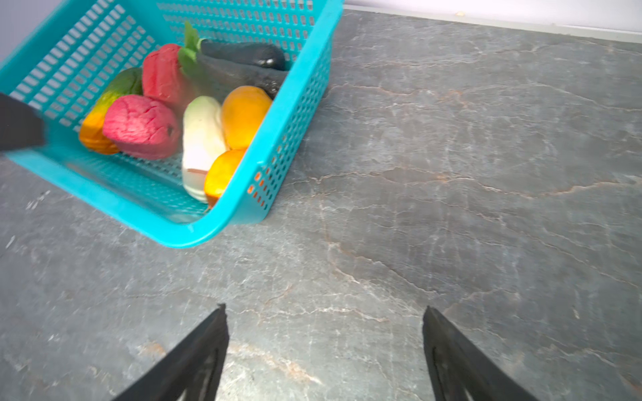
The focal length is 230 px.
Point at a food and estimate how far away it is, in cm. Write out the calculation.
Location: (141, 127)
Edge pixels: (136, 157), (149, 98)
Size in pixels = √((149 − 136)² + (157 − 98)²) = 60 px
Real size ≈ 6.5 cm
Distance = focal length × real size ÷ size in pixels = 230 × 6.5 ÷ 60 = 24.9 cm
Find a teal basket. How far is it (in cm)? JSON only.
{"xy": [94, 39], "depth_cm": 26.3}
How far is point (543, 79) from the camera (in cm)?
23.9
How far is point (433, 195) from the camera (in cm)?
21.7
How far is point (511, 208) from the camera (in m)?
0.201
